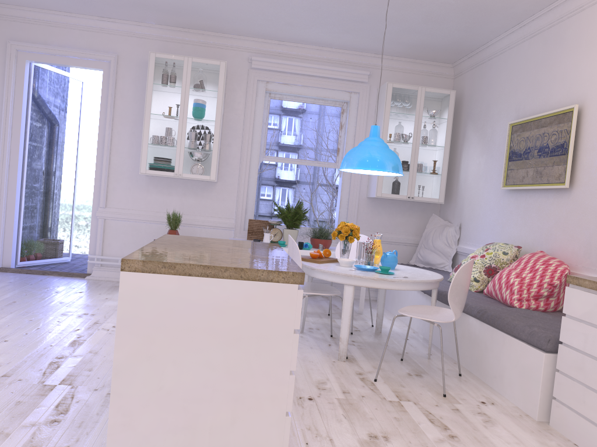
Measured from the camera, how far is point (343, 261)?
13.2 ft

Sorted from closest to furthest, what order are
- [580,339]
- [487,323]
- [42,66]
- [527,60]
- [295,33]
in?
1. [580,339]
2. [487,323]
3. [527,60]
4. [295,33]
5. [42,66]

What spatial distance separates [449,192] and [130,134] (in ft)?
12.4

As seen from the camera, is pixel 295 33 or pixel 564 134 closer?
pixel 564 134

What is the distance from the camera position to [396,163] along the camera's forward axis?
4293 millimetres

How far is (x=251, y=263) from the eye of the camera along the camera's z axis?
2.02 m

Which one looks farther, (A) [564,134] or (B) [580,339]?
(A) [564,134]

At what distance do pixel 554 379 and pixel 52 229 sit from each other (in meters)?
5.87

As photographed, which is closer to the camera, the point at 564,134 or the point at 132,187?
the point at 564,134

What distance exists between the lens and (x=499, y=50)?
521 cm

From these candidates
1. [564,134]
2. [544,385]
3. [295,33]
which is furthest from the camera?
[295,33]

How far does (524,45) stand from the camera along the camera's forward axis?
479cm

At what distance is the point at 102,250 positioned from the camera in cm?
593

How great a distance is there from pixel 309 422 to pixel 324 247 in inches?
118

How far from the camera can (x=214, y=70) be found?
559 cm

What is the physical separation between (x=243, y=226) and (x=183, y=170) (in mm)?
1014

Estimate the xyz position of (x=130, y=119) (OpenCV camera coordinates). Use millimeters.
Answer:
(-1909, -1192, 5890)

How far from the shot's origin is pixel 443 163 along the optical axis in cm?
596

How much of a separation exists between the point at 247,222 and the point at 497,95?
3.05m

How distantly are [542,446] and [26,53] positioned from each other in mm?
6101

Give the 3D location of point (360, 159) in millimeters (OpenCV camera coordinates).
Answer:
(511, -525, 4253)

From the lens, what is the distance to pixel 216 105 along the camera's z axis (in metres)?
5.61

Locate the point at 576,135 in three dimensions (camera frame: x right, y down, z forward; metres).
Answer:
(2.12, -0.67, 3.93)
